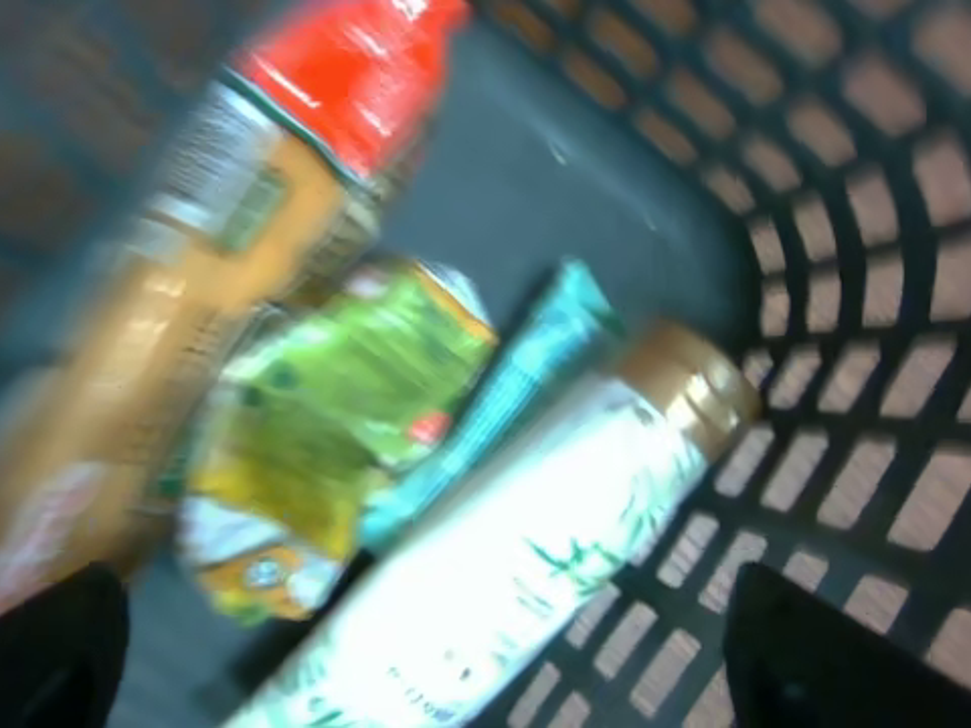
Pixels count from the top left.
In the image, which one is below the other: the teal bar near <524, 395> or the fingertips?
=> the fingertips
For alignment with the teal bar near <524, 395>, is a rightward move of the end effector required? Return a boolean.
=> true
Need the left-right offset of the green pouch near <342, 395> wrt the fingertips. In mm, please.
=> left: 24mm
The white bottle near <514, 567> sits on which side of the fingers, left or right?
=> right
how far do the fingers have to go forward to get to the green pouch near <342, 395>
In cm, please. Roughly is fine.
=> 12cm
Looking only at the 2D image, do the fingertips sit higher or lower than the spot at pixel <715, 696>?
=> higher
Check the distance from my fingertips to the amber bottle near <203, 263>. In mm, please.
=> 134mm
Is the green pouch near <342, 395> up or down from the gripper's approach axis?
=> down
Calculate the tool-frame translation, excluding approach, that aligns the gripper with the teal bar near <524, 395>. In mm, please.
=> right: 40mm / down: 42mm
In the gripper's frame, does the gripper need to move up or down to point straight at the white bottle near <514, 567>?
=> down
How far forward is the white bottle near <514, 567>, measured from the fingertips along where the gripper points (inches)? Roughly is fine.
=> 3in
